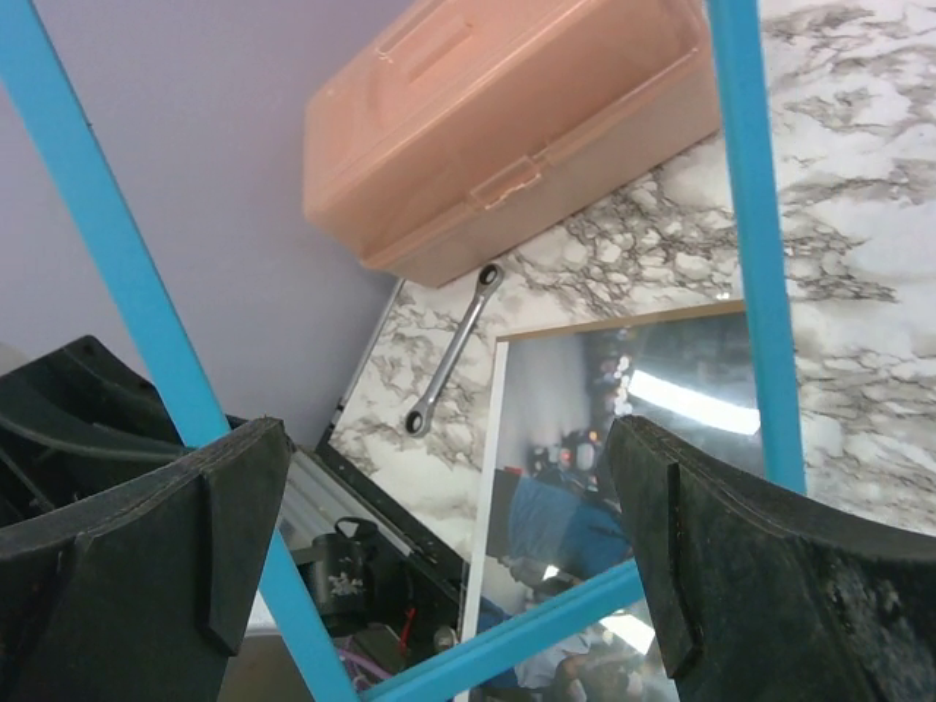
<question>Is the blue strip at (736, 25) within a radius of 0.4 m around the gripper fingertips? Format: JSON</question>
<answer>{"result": true}</answer>
